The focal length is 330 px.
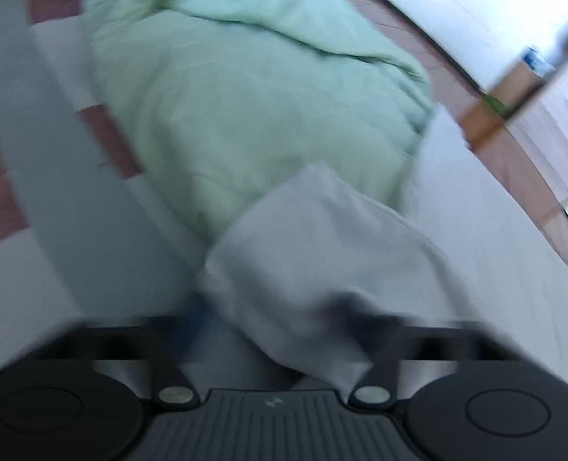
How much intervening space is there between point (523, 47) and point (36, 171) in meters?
1.547

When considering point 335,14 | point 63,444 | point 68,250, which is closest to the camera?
point 63,444

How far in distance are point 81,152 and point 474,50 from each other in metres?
1.479

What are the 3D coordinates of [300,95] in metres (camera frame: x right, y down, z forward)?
(0.013, -0.104, 0.247)

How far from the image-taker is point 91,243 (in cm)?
15.8

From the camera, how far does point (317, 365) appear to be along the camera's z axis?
163 millimetres

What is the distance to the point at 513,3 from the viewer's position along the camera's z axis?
2.920ft

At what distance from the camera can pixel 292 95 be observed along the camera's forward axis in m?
0.241

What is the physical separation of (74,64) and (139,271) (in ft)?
0.623

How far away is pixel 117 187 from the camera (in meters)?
0.182

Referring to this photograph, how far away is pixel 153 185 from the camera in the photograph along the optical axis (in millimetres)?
194

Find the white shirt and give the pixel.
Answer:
(326, 258)

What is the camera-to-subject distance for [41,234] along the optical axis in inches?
5.72

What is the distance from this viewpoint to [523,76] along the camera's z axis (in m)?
0.997

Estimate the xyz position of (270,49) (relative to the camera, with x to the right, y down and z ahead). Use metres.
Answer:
(-0.011, -0.161, 0.271)

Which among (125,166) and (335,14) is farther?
(335,14)

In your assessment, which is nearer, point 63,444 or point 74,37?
point 63,444

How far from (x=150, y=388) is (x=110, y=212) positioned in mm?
136
